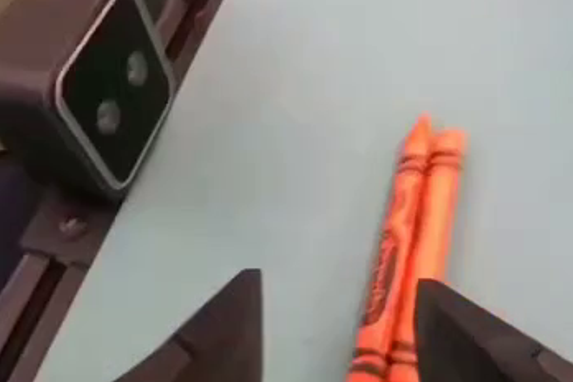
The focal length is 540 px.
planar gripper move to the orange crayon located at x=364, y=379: 1cm to the right / 2cm down
